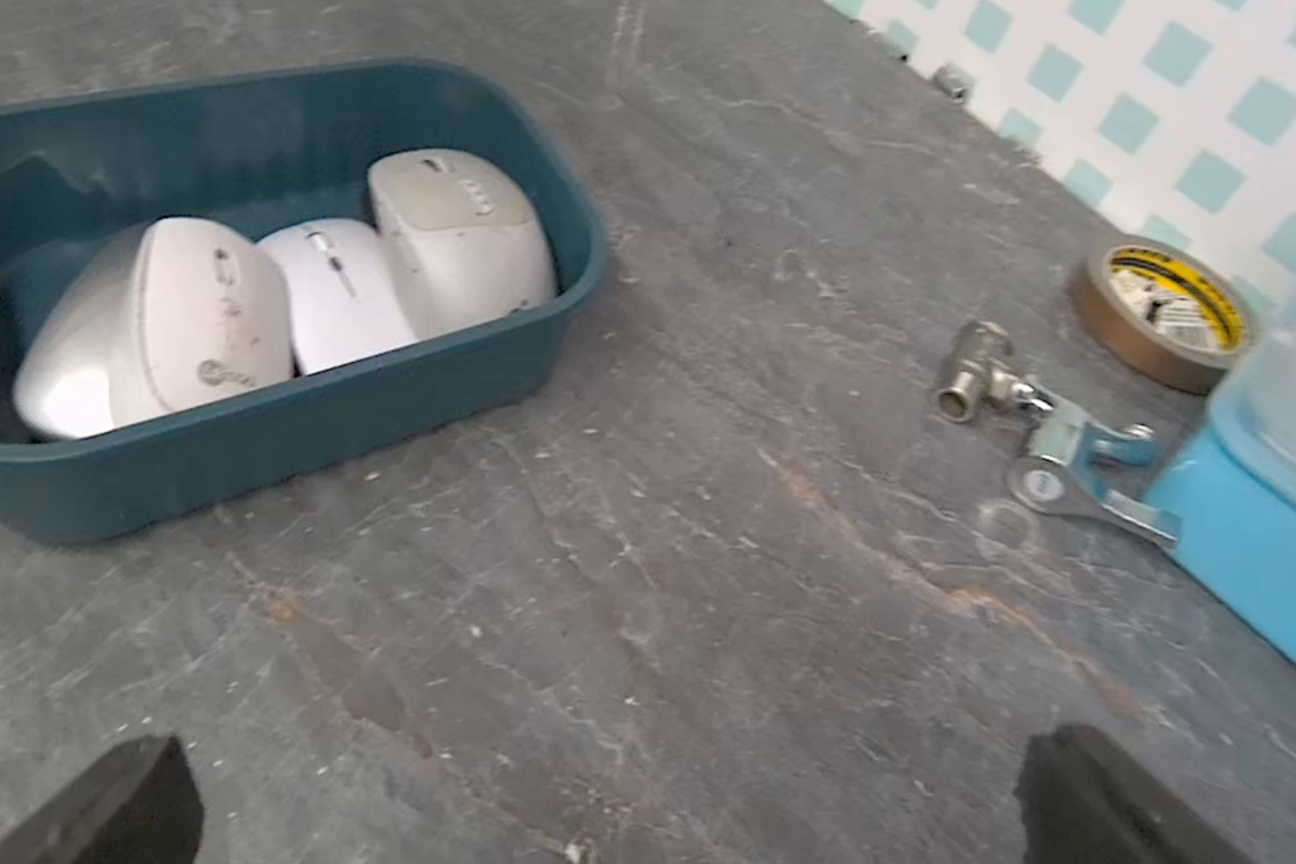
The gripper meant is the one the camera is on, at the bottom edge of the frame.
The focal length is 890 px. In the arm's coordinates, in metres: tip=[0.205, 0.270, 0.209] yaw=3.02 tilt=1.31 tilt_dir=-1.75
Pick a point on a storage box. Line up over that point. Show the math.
Storage box: at (4, 197)
Spot straight below the gripper: below the picture
Offset right in the picture ≈ -0.220 m
Offset up in the picture ≈ 0.256 m
Picture right, in the arm's axes = (cos(yaw), sin(yaw)) = (cos(3.02), sin(3.02)) = (-0.993, 0.121)
Picture up, in the arm's axes = (-sin(yaw), cos(yaw)) = (-0.121, -0.993)
Move = offset right · picture right + offset up · picture up = -0.220 · (-0.993, 0.121) + 0.256 · (-0.121, -0.993) = (0.187, -0.281) m
Goal = tip + move = (0.205, 0.270) + (0.187, -0.281) = (0.392, -0.011) m
Distance to move = √(0.187² + (-0.281)²) = 0.338 m
Lined up before moving (within 0.02 m)? 0.338 ≥ 0.02, so no
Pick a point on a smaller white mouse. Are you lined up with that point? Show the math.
Smaller white mouse: at (349, 317)
Spot straight below the gripper: below the picture
Offset right in the picture ≈ -0.075 m
Offset up in the picture ≈ 0.230 m
Picture right, in the arm's axes = (cos(yaw), sin(yaw)) = (cos(3.02), sin(3.02)) = (-0.993, 0.121)
Picture up, in the arm's axes = (-sin(yaw), cos(yaw)) = (-0.121, -0.993)
Move = offset right · picture right + offset up · picture up = -0.075 · (-0.993, 0.121) + 0.230 · (-0.121, -0.993) = (0.047, -0.237) m
Goal = tip + move = (0.205, 0.270) + (0.047, -0.237) = (0.252, 0.033) m
Distance to move = √(0.047² + (-0.237)²) = 0.242 m
Lined up (within 0.02 m)? 0.242 ≥ 0.02, so no
